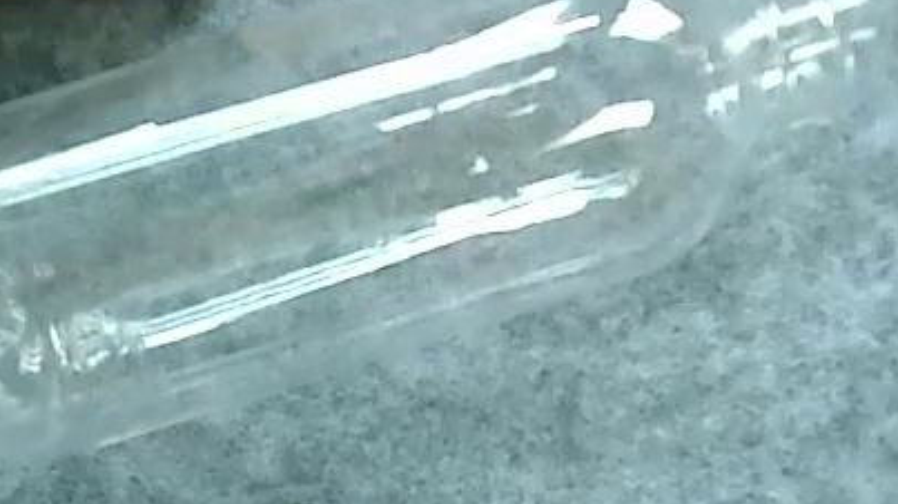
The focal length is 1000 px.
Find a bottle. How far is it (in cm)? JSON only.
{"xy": [201, 224], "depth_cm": 14.3}
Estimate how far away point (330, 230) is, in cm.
14.2
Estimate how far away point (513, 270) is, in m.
0.140
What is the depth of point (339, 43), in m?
0.145
